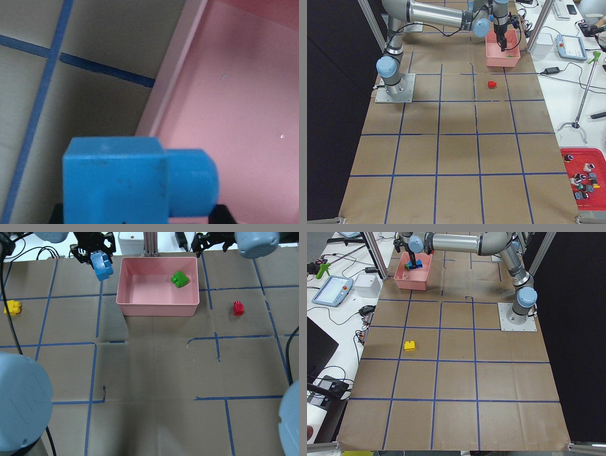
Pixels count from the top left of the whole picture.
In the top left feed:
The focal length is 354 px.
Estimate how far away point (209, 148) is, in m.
0.389
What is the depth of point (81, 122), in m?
0.380
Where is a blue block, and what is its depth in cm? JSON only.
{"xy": [114, 205], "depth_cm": 12.2}
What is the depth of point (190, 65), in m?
0.379
